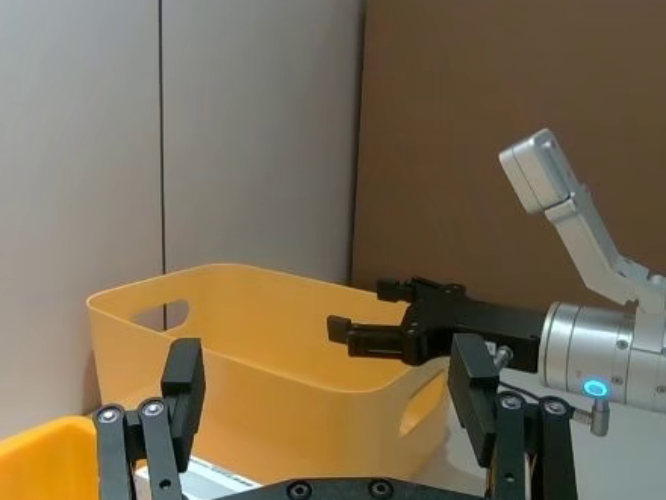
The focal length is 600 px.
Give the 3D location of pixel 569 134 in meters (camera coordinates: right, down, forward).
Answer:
(0.313, -0.154, 0.800)

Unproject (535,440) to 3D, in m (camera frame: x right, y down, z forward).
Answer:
(0.052, 0.049, 0.157)

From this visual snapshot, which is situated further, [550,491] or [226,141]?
[226,141]

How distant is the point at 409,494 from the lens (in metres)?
0.14

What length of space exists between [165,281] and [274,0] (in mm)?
369

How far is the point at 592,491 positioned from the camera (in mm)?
487

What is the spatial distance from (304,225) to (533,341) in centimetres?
53.1

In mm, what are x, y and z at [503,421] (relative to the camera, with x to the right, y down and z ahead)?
(44, 45, 157)

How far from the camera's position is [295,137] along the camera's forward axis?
0.81 m

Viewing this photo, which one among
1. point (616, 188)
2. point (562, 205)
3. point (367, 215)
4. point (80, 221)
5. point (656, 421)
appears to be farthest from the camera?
point (367, 215)

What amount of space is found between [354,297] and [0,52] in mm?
367

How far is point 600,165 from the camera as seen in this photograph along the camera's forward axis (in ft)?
2.59

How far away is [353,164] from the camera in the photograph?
99.0 centimetres

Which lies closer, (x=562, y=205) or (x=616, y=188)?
(x=562, y=205)

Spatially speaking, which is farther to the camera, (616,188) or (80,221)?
(616,188)

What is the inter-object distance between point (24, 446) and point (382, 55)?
2.396 ft

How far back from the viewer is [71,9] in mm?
473

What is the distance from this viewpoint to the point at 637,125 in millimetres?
758

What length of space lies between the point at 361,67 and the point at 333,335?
0.62 metres

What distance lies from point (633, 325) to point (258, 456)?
0.857 feet

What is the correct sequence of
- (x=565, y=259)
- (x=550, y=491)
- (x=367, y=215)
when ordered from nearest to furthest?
(x=550, y=491)
(x=565, y=259)
(x=367, y=215)

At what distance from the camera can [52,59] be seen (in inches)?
18.25

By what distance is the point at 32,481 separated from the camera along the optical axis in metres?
0.38
